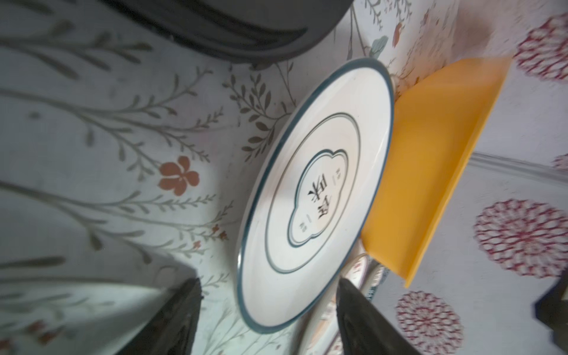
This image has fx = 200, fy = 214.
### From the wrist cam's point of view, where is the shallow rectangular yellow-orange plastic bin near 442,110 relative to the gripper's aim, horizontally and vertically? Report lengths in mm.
150mm right and 59mm up

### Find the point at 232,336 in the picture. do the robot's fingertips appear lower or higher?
higher

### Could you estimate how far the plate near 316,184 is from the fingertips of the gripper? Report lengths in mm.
72mm

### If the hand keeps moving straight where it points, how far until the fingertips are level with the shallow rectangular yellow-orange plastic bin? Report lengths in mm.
109mm

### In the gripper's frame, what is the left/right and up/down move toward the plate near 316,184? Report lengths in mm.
36mm right and 21mm up

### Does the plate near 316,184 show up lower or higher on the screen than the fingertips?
higher

